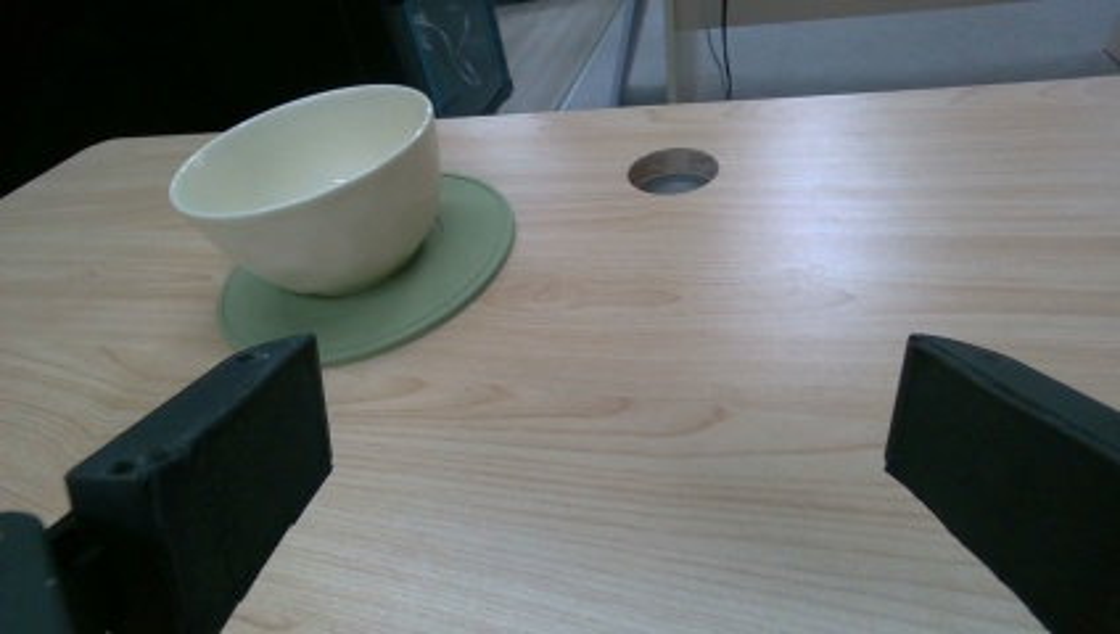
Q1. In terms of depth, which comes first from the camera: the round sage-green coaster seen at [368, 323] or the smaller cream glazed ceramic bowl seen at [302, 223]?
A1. the smaller cream glazed ceramic bowl

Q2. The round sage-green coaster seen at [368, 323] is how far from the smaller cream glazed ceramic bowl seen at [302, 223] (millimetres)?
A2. 55 millimetres

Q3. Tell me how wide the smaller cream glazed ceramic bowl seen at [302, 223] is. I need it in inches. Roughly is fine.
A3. 4 inches

